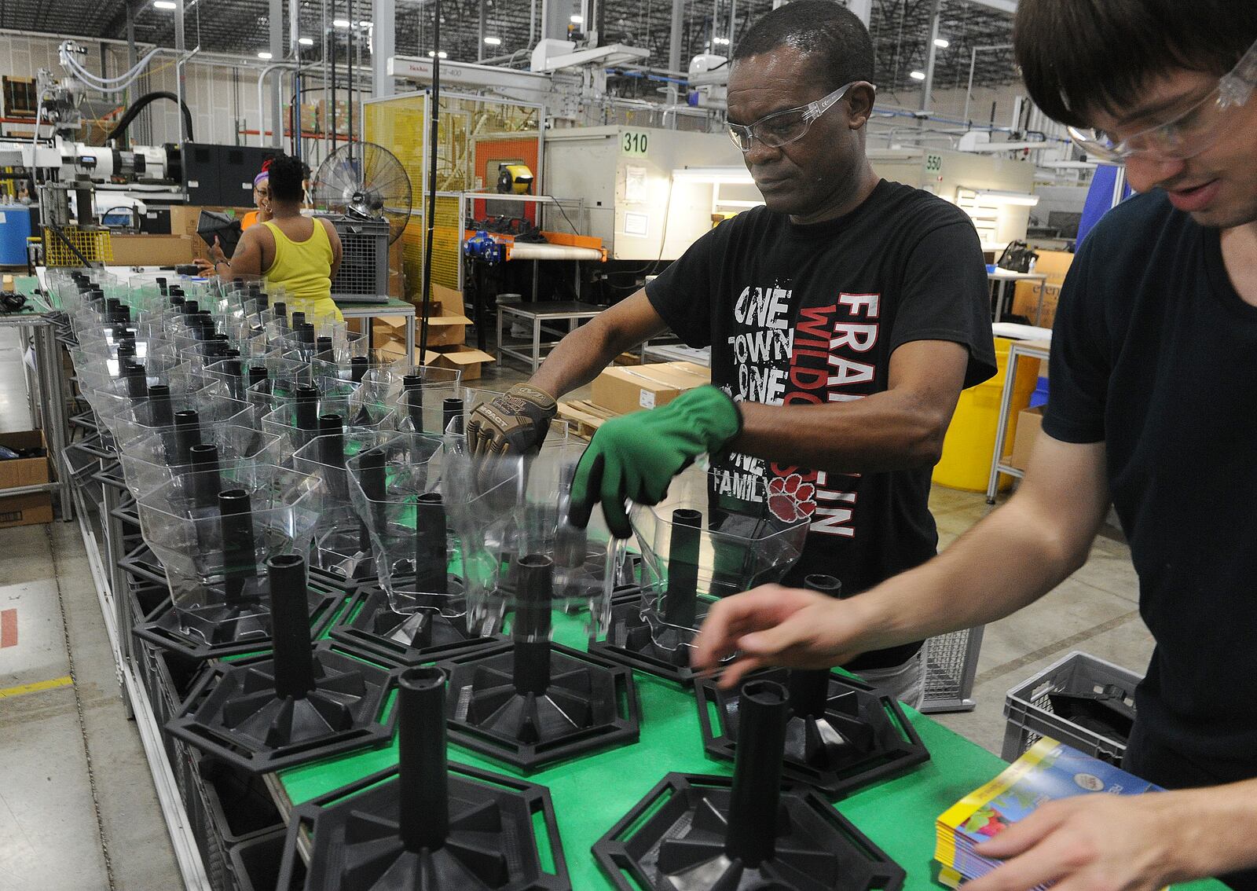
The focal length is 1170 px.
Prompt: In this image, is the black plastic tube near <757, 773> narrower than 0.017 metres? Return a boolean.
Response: false

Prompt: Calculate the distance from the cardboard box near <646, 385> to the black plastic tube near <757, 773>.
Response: 2.50 metres

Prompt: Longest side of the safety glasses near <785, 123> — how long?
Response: 0.17 metres

